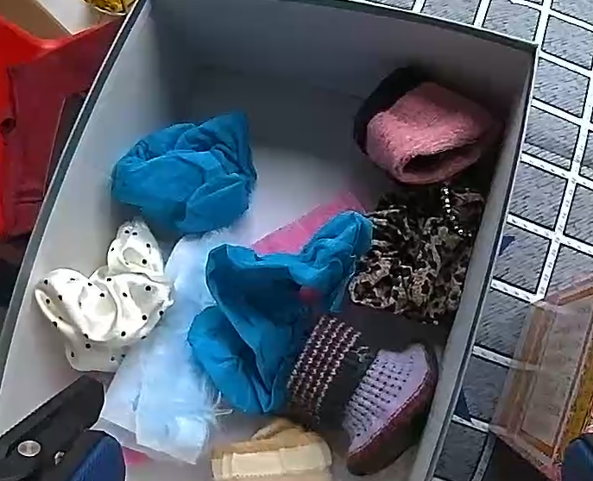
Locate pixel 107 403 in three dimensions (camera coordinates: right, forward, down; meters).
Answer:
(-0.095, 0.242, 0.079)

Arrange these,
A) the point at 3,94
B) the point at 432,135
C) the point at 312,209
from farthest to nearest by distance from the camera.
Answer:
the point at 3,94
the point at 312,209
the point at 432,135

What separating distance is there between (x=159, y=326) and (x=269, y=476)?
91mm

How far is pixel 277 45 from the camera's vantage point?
0.939 ft

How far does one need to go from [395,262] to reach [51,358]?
189 millimetres

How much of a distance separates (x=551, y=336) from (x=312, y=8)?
0.618 ft

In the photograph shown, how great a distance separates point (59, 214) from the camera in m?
0.25

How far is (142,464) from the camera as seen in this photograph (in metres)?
0.29

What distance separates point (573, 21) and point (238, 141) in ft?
0.79

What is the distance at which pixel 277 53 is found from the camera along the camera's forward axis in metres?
0.30

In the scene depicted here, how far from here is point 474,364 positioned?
0.28 m

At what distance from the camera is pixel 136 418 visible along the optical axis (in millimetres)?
228

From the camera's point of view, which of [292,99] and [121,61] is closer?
[121,61]

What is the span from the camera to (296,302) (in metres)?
0.26

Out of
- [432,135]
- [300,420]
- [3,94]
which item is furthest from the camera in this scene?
[3,94]

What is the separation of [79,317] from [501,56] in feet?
0.75

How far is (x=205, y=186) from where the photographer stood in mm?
266

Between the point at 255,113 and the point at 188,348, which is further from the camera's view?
the point at 255,113

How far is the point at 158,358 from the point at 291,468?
0.08 m

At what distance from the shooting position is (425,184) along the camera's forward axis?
0.27 meters

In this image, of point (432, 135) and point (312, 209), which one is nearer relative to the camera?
point (432, 135)

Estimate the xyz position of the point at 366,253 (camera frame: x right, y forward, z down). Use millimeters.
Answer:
(34, 258, 6)

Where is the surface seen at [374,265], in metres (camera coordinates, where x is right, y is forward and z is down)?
(0.037, 0.255, 0.012)
